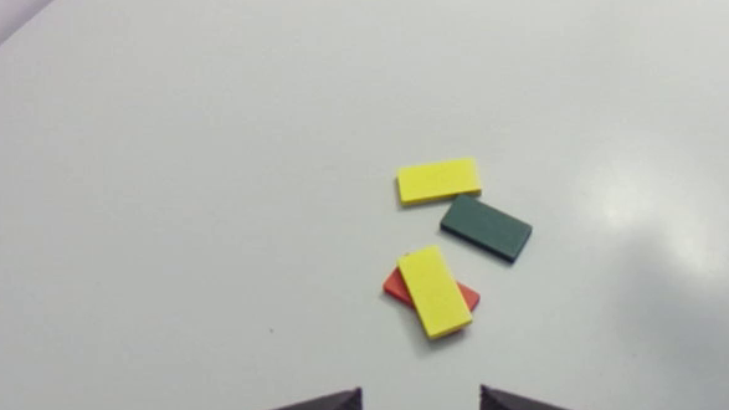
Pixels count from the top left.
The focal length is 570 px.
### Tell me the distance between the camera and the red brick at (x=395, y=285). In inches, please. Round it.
10 inches

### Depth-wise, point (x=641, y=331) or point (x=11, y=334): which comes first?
point (x=641, y=331)

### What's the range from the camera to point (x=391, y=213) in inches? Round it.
11 inches

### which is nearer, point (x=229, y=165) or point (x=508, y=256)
point (x=508, y=256)

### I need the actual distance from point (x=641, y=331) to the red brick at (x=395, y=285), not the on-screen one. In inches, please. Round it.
5 inches

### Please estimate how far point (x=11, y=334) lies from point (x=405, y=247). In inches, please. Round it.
10 inches

